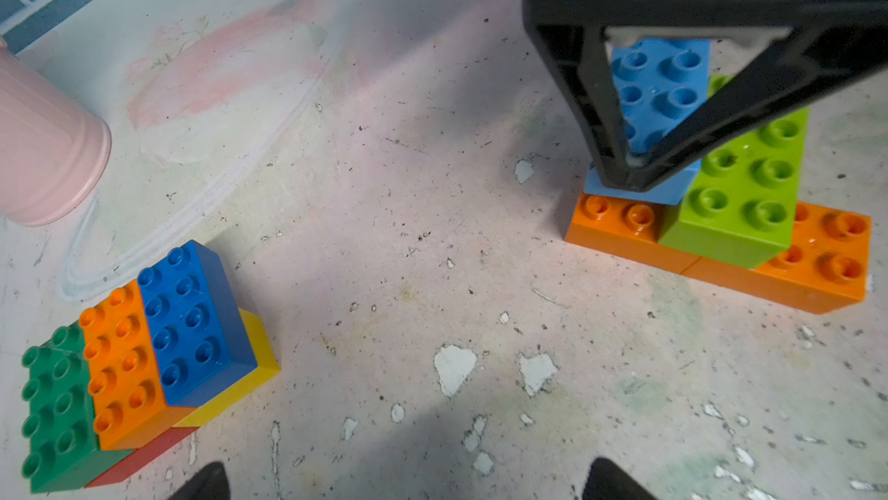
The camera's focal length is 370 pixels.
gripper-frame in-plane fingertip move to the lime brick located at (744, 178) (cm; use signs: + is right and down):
11, -5
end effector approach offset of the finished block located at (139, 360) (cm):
6
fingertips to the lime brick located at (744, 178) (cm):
14
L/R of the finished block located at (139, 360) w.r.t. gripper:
left
